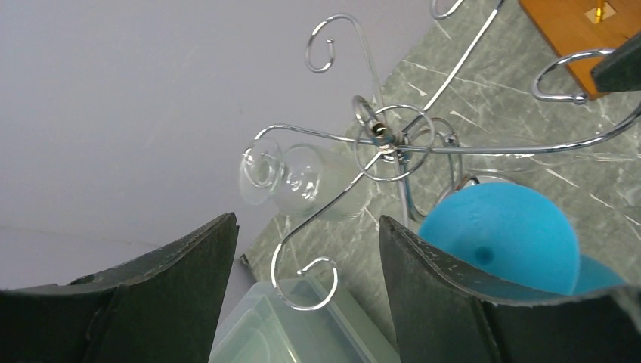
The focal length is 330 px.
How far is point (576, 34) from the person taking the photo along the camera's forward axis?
1.464ft

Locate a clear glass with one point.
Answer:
(302, 182)

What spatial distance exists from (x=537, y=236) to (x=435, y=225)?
0.05m

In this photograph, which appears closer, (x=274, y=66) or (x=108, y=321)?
(x=108, y=321)

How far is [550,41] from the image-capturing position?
46.6cm

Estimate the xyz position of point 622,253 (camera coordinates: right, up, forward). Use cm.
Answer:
(34.8, -8.1, 37.2)

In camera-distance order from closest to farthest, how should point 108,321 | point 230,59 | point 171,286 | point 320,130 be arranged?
point 108,321, point 171,286, point 230,59, point 320,130

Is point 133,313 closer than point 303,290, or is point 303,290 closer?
point 133,313

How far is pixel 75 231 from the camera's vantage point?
0.52 meters

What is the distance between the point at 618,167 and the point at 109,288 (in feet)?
1.73

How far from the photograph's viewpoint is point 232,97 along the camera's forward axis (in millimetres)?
519

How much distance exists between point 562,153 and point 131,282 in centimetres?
51.9

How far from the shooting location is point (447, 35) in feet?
1.93

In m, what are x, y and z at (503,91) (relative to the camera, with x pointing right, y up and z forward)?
(0.285, 0.144, 0.503)

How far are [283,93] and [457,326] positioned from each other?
0.54 m

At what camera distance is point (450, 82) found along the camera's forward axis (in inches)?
21.89

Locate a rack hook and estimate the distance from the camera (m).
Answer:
(306, 283), 0.477 m

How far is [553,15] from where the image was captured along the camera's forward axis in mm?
471

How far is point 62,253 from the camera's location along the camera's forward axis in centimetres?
48.2
